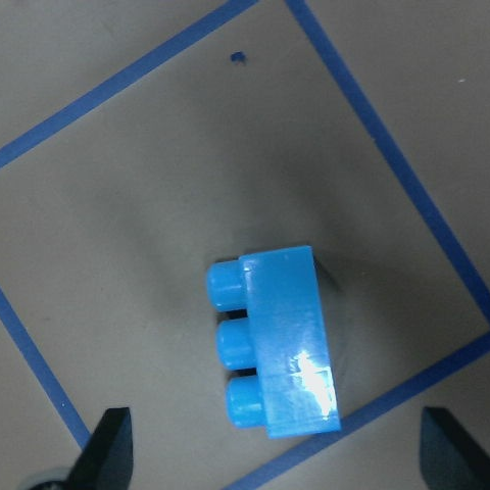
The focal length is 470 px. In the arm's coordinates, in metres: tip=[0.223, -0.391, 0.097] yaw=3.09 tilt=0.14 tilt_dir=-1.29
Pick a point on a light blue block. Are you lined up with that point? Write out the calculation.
Light blue block: pixel (282, 347)
Going straight down, the gripper lands at: (276, 368)
Gap right in the image: about 0.002 m
Gap up in the image: about 0.010 m
Image right, in the arm's axes = (cos(yaw), sin(yaw)) = (cos(3.09), sin(3.09)) = (-0.999, 0.052)
Image up, in the arm's axes = (-sin(yaw), cos(yaw)) = (-0.052, -0.999)
Move = gap right * image right + gap up * image up = 0.002 * (-0.999, 0.052) + 0.010 * (-0.052, -0.999) = (-0.003, -0.010) m
New position = tip + move = (0.223, -0.391) + (-0.003, -0.010) = (0.220, -0.401) m
Distance to move = sqrt((-0.003)^2 + (-0.010)^2) = 0.010 m
Lined up (within 0.02 m)? 0.010 < 0.02, so yes
